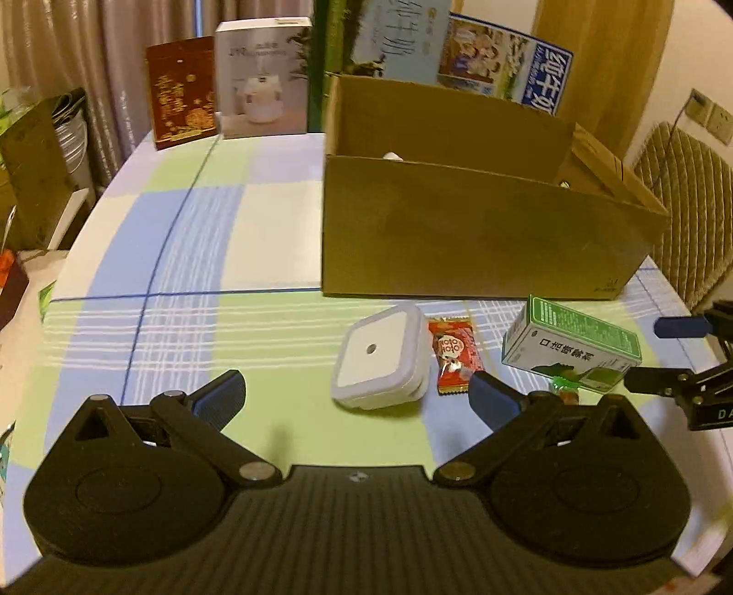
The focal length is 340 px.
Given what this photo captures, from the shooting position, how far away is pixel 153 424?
7.9 centimetres

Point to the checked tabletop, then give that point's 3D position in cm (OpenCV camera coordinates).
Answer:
(192,256), at (-16.3, -3.4, 30.8)

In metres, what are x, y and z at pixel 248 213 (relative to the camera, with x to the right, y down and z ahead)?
(-0.120, -0.085, 0.357)

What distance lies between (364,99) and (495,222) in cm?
22.7

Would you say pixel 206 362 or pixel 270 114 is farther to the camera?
pixel 270 114

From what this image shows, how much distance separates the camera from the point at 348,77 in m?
0.329

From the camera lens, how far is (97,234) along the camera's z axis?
0.314 meters

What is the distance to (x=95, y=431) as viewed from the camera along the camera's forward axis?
6.8 cm

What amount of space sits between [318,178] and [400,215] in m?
0.224

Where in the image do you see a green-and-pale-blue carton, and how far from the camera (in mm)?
(390, 36), 396 mm

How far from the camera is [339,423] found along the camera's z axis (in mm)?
218

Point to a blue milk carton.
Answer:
(509, 71)

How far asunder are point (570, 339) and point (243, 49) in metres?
0.513

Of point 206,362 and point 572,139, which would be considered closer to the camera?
point 206,362

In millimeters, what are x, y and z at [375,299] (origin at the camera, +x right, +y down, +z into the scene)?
(15, 7, 298)

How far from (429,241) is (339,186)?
3.15 inches

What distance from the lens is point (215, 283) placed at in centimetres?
28.9

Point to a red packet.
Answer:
[181, 112]

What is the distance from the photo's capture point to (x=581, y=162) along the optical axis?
0.363 metres

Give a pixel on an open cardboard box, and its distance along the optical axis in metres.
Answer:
(476,228), 0.237 metres

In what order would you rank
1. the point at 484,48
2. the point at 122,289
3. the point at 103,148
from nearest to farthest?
1. the point at 122,289
2. the point at 484,48
3. the point at 103,148

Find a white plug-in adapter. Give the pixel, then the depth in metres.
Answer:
[380,359], 0.201 metres

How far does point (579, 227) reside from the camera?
0.774 ft
